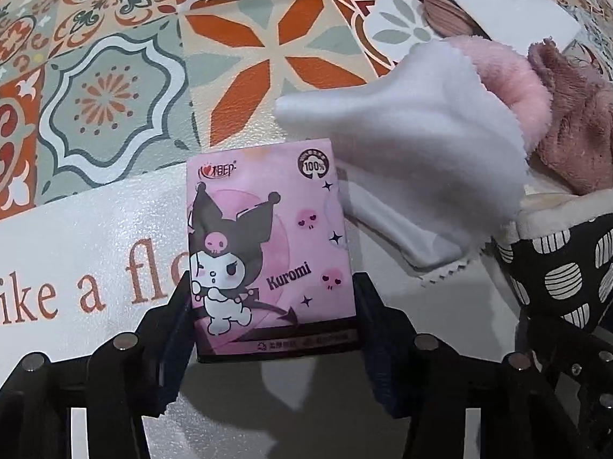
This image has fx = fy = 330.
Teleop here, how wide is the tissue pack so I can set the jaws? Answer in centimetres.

approximately 5.0 cm

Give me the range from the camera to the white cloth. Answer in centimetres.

approximately 9.3 cm

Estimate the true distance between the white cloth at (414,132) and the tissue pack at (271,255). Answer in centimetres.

approximately 5.8 cm

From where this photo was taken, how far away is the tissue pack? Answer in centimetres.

approximately 10.1 cm

